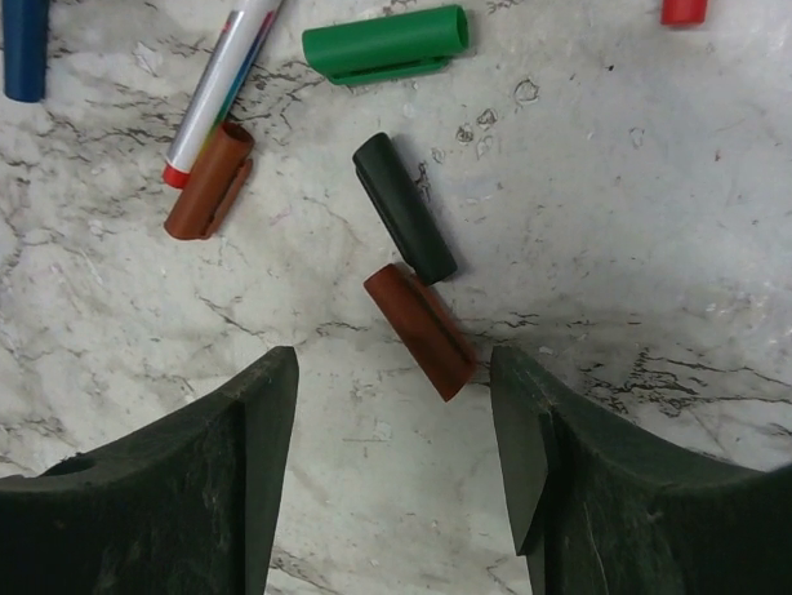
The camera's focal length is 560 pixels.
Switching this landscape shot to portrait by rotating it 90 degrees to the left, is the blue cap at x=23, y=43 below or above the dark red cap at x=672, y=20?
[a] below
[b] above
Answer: [a] below
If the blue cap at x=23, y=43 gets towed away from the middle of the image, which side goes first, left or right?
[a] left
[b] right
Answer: [a] left
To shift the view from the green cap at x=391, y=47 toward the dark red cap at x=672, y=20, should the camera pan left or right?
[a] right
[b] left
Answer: [a] right
